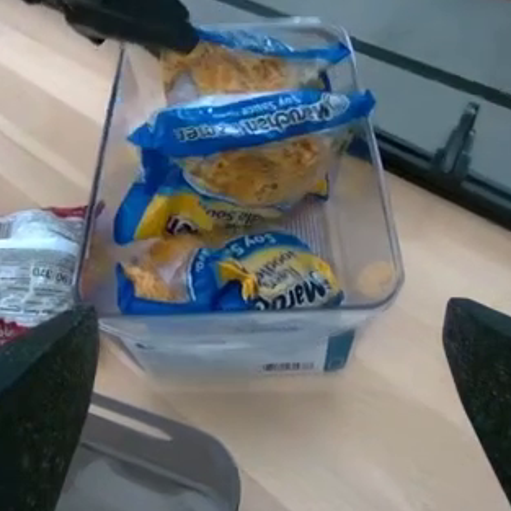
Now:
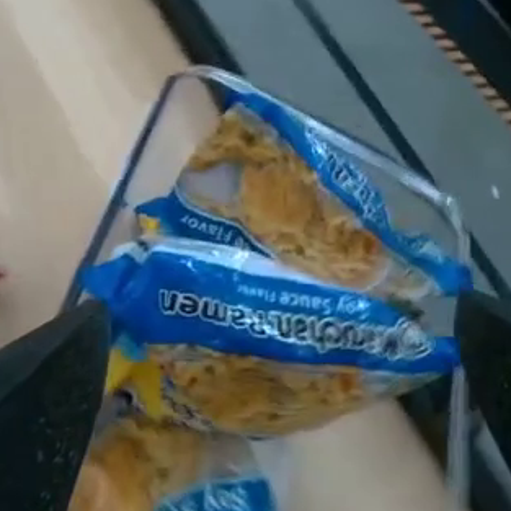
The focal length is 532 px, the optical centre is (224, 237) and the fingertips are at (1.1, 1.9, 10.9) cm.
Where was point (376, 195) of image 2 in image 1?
[273, 40]
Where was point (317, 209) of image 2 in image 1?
[237, 64]
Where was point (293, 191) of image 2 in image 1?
[219, 64]
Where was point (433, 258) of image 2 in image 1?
[318, 49]
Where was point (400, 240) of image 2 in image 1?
[296, 53]
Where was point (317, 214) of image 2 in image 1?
[239, 67]
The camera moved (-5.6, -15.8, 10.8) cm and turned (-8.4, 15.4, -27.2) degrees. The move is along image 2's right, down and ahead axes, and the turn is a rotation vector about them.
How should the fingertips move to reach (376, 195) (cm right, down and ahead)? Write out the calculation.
Same point in image 1: (273, 40)
Lens distortion: small
Without the rotation = (273, 40) rotated by (8.4, -15.4, 27.2) degrees = (242, -35)
Shift in y = -35 − 195 = -230 px
Pixels from centre = -35 − 237 = -272 px
Depth = (focal length × move down − pixels from centre × move ahead) ÷ shift = (532 × (-15.8) − (-272) × 10.8) ÷ (-230) = (-8405.6 − (-2937.6)) ÷ (-230) = -5468 ÷ (-230) = 23.8 cm
Right of the camera = (x − centre x) × depth ÷ focal length = (376 − 224) × 23.8 ÷ 532 = 6.8 cm
Down from the camera = (y − centre y) × depth ÷ focal length = (195 − 237) × 23.8 ÷ 532 = -1.9 cm
Offset = (right, down, depth) − fingertips = (6.8, -1.9, 23.8) − (1.1, 1.9, 10.9) = (5.7, -3.8, 12.9) cm
Between the fingers? no
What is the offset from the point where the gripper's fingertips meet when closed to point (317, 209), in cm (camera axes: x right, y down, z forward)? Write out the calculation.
Same point in image 1: (237, 64)
Lens distortion: small
Without the rotation = (237, 64) rotated by (8.4, -15.4, 27.2) degrees = (197, -34)
Shift in y = -34 − 209 = -243 px
Pixels from centre = -34 − 237 = -271 px
Depth = (focal length × move down − pixels from centre × move ahead) ÷ shift = (532 × (-15.8) − (-271) × 10.8) ÷ (-243) = (-8405.6 − (-2926.8)) ÷ (-243) = -5478.8 ÷ (-243) = 22.5 cm
Right of the camera = (x − centre x) × depth ÷ focal length = (317 − 224) × 22.5 ÷ 532 = 3.9 cm
Down from the camera = (y − centre y) × depth ÷ focal length = (209 − 237) × 22.5 ÷ 532 = -1.2 cm
Offset = (right, down, depth) − fingertips = (3.9, -1.2, 22.5) − (1.1, 1.9, 10.9) = (2.8, -3.1, 11.6) cm
Between the fingers? no
